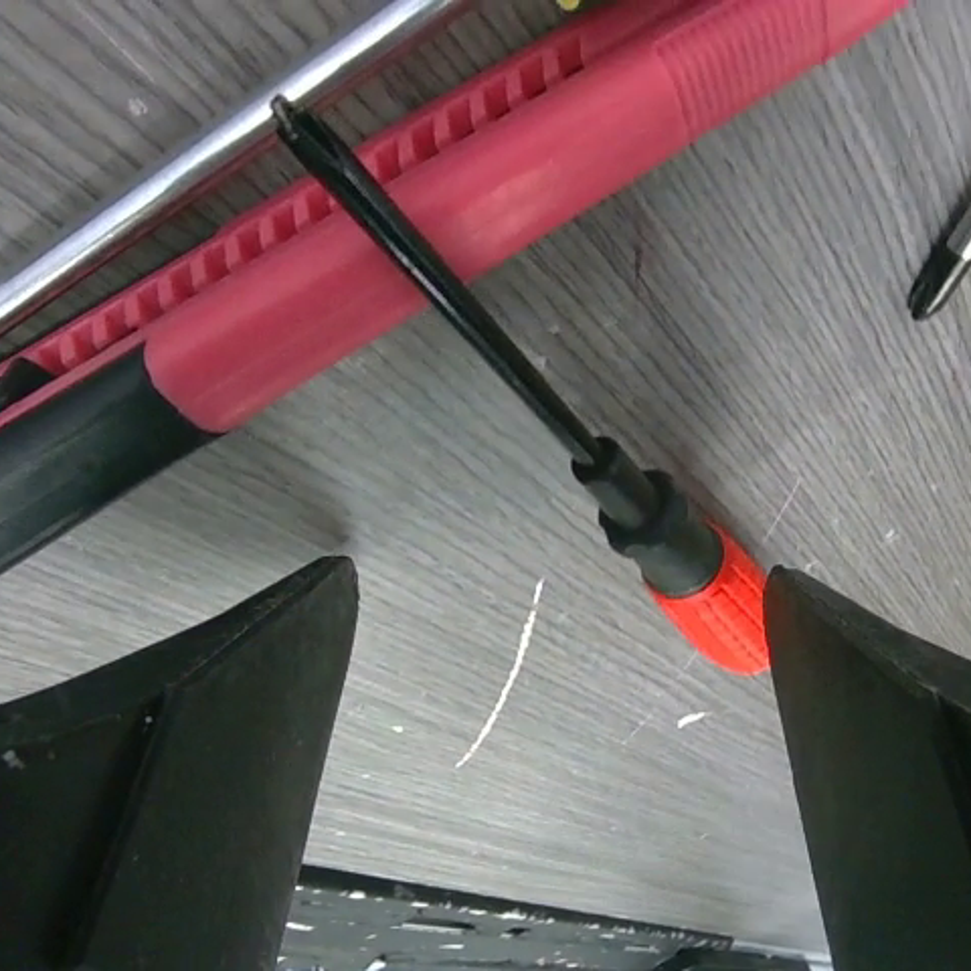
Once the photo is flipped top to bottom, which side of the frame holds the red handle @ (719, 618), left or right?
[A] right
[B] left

[A]

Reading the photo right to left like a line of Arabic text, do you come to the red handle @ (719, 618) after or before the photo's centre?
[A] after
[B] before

[B]

